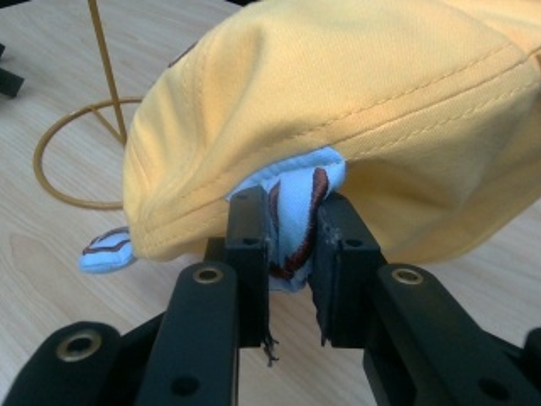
Prompt: Looking at this photo, is point <41, 63> or point <262, 386> farther from where the picture was taken?
Response: point <41, 63>

Prompt: Looking at this photo, is point <95, 295> or point <63, 185> farther from where the picture was taken?
Response: point <63, 185>

Prompt: Looking at this photo, is point <87, 107> or point <73, 41> farther from where the picture was taken?
Response: point <73, 41>

Prompt: I want to know how far point <313, 369> is from the camera. [millimetres] Just the number.
Response: 216

Prompt: Estimate the real-world distance between point <262, 386> and point <87, 107>. [millimetres] Just the number.
Response: 320

